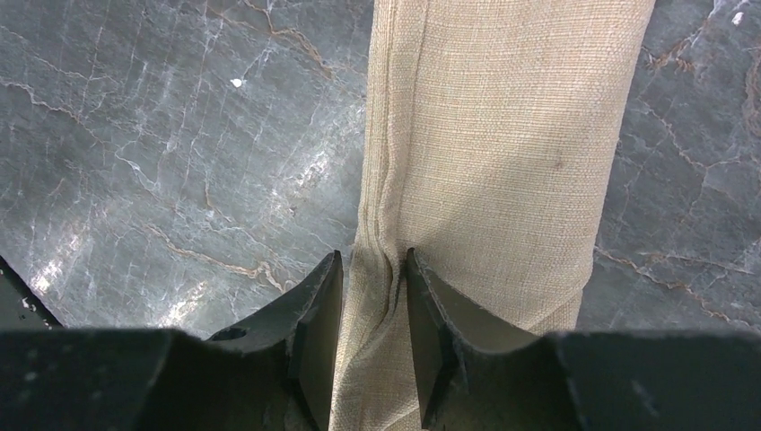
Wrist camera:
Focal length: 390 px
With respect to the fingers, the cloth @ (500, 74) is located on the right.
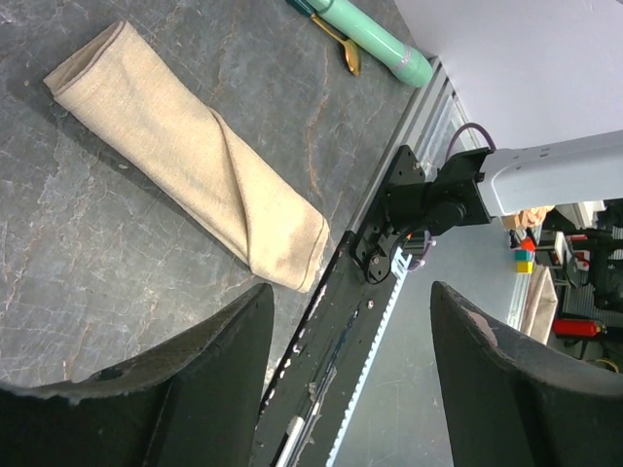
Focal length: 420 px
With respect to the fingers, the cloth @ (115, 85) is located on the left.
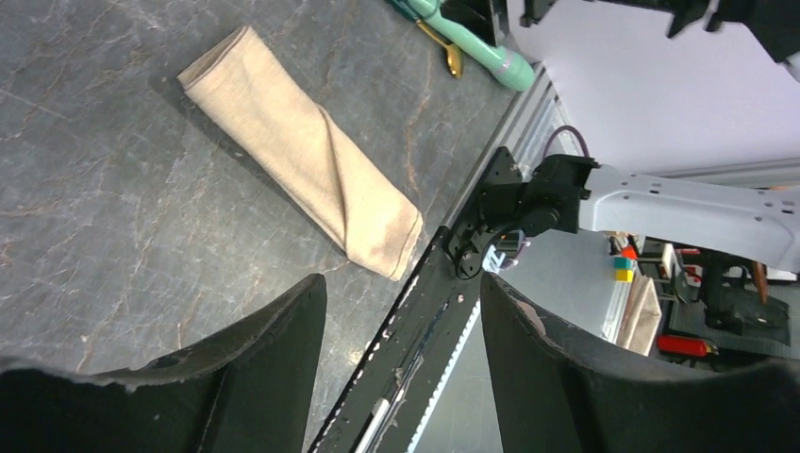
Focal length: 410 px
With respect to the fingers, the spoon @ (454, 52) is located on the right.
